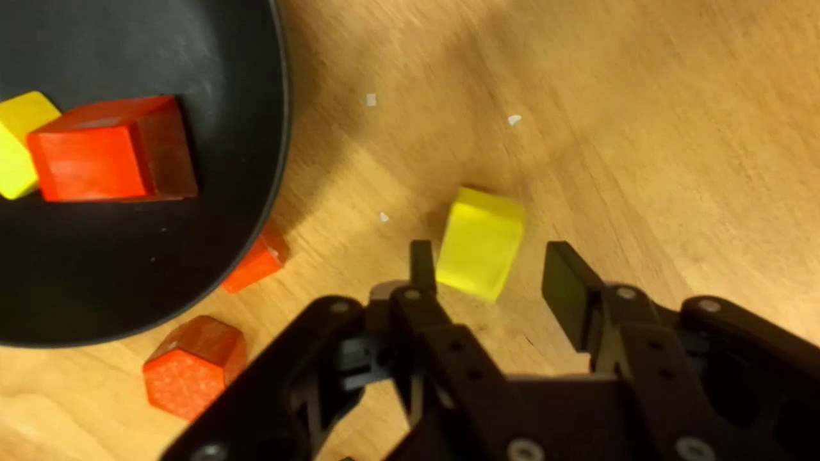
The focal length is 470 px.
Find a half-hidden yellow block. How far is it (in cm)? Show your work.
Location: (485, 223)
Endpoints: (464, 291), (495, 196)
Size in pixels = √((495 - 464)² + (291 - 196)²) = 100 px
Physical size ≈ 3.9 cm
Depth = focal length · physical size / size in pixels = 470 · 3.9 / 100 = 18.3 cm
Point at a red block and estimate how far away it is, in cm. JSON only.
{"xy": [109, 151], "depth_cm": 15.6}
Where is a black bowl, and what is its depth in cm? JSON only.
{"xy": [109, 264], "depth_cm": 18.3}
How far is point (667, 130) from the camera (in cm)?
19.6
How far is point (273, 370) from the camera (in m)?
0.09
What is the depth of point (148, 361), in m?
0.20
